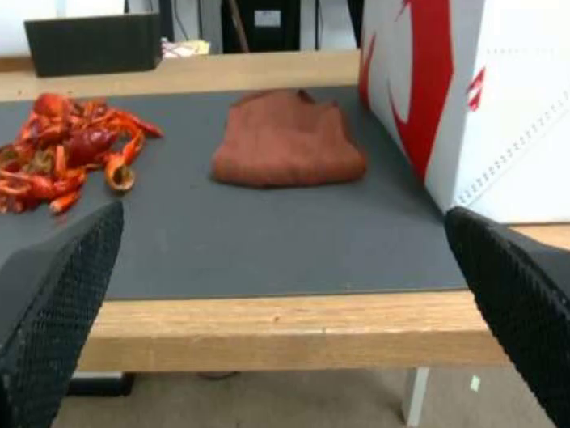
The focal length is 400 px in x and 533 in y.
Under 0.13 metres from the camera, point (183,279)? no
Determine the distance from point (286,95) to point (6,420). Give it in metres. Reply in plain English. The distance of point (286,95) from point (6,420) is about 0.50 metres.
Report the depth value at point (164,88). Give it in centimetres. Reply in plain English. Point (164,88) sits 72 centimetres from the camera.
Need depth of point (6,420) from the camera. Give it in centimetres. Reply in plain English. The distance from the camera to point (6,420) is 7 centimetres.
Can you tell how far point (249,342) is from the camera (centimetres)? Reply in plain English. In camera coordinates, point (249,342) has a depth of 28 centimetres.
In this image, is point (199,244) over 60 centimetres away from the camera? no
